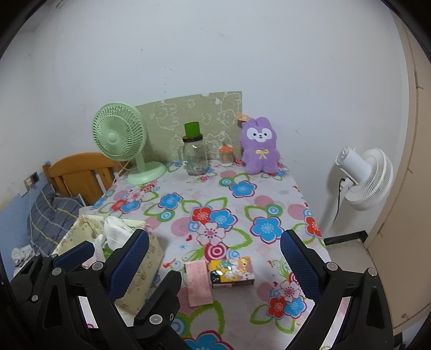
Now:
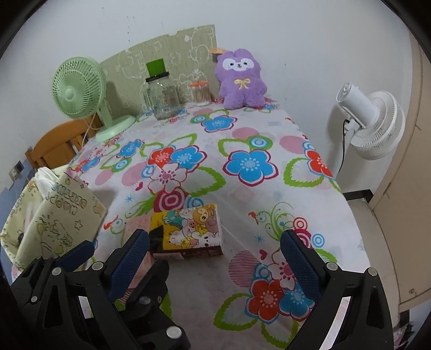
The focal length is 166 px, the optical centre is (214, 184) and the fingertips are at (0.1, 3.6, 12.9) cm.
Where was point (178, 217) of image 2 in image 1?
[229, 264]
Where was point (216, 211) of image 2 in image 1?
[251, 260]
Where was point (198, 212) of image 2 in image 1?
[241, 261]
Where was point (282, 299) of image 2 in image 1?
[286, 307]
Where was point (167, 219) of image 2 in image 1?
[223, 265]
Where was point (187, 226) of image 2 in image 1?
[234, 269]
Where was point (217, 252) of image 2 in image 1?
[251, 283]
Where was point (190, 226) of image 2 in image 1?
[236, 269]
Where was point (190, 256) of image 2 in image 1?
[235, 285]
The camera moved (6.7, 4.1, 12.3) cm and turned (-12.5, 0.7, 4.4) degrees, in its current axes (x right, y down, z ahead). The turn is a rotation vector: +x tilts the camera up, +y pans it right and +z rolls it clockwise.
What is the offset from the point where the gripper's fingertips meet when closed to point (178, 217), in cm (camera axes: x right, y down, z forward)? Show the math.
Same point in image 1: (229, 264)
Lens distortion: too large to triangulate
Depth by eye ~ 16.2 cm
Right of the camera ~ -3.5 cm
Down from the camera ~ 3.4 cm
Offset = (right, down, depth) - fingertips = (-3.5, 3.4, 16.2) - (0.1, 3.6, 12.9) = (-3.6, -0.2, 3.3) cm
Between the fingers? no
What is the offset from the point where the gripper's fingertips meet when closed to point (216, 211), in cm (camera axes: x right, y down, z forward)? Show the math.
Same point in image 1: (251, 260)
Lens distortion: too large to triangulate
Depth by eye ~ 16.4 cm
Right of the camera = (x - centre x) * depth / focal length = (216 - 214) * 16.4 / 166 = 0.2 cm
Down from the camera = (y - centre y) * depth / focal length = (211 - 184) * 16.4 / 166 = 2.7 cm
Offset = (right, down, depth) - fingertips = (0.2, 2.7, 16.4) - (0.1, 3.6, 12.9) = (0.1, -0.9, 3.5) cm
Between the fingers? no
